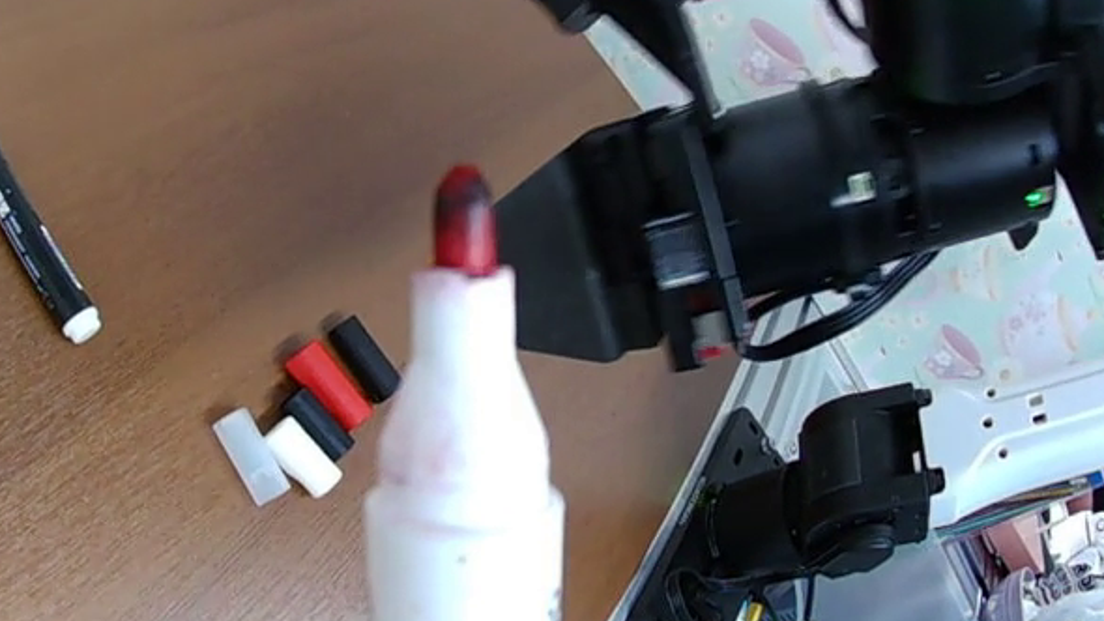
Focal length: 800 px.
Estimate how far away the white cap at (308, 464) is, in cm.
30.1
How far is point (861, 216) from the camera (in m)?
0.196
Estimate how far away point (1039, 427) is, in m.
0.307
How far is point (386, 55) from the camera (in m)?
0.448
